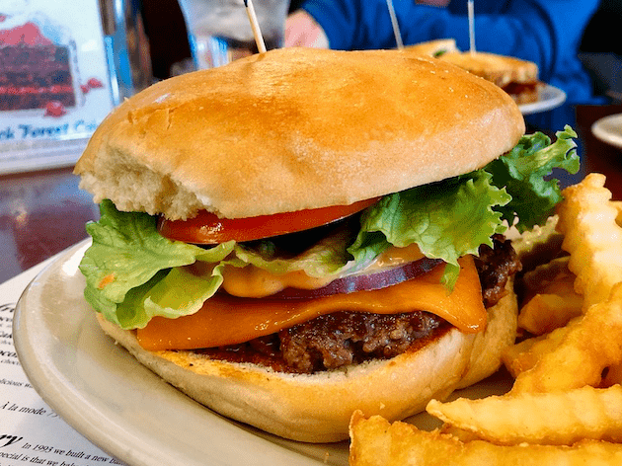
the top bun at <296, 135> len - 11.3 centimetres
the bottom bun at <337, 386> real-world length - 10.4 centimetres
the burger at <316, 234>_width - 12.7 centimetres
